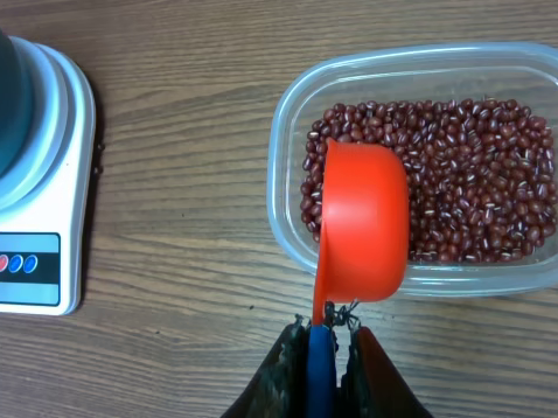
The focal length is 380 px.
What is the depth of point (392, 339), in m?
0.239
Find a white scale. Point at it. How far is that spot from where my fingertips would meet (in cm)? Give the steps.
Where the fingertips would meet: pixel (334, 345), depth ≈ 9.5 cm
White scale: pixel (26, 213), depth ≈ 29.1 cm
Ahead = object depth - fingertip depth = 29.1 - 9.5 = 19.6 cm
Right of the fingertips ≈ -23.9 cm
Down from the fingertips ≈ -2.9 cm
Straight-line distance = sqrt(ahead^2 + right^2 + down^2) = sqrt(19.6^2 + (-23.9)^2 + (-2.9)^2) = 31.0 cm
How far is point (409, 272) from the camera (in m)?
0.177
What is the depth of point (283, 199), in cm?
19.5
